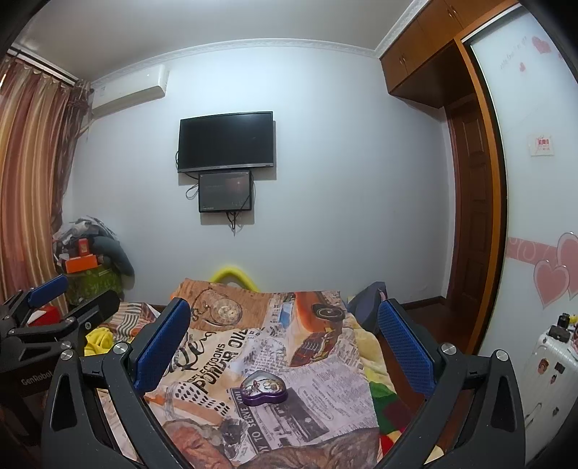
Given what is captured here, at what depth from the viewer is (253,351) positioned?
0.563 metres

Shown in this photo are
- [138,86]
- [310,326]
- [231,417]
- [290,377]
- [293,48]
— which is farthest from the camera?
[293,48]

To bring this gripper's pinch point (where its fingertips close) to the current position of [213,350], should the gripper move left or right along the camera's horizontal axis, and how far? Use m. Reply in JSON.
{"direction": "left", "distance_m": 0.200}

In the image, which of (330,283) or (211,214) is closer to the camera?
(211,214)

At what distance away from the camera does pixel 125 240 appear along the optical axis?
5.264 ft

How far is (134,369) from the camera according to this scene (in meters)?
0.063

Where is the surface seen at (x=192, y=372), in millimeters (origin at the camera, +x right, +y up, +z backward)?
(-224, -335, -451)

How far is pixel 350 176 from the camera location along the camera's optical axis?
1661 mm

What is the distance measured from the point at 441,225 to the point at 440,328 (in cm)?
98.2

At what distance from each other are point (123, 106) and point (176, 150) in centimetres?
86.7

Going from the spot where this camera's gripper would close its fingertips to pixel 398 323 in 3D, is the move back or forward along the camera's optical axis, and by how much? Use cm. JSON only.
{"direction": "back", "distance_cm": 3.1}

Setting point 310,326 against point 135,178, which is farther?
point 135,178

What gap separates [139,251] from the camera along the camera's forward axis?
162.8 centimetres

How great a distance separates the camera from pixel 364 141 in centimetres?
163.0

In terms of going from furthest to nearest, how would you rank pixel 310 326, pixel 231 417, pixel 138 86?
pixel 138 86
pixel 310 326
pixel 231 417

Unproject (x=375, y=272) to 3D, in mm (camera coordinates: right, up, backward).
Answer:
(807, -294, -1788)

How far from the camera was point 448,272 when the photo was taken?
180.2cm

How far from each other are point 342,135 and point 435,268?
5.121ft

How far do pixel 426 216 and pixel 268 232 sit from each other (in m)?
1.451

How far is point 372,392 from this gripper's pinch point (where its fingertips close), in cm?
46.3

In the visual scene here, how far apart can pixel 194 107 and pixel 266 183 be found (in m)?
0.910

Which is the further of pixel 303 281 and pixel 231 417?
pixel 303 281

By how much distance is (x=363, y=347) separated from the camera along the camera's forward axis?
2.088ft

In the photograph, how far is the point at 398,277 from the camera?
1.815m

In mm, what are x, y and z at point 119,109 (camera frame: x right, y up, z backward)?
(-1557, 1230, -1434)

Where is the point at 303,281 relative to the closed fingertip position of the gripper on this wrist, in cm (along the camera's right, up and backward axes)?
(17.3, -30.6, -161.9)

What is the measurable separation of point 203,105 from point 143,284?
1.610 metres
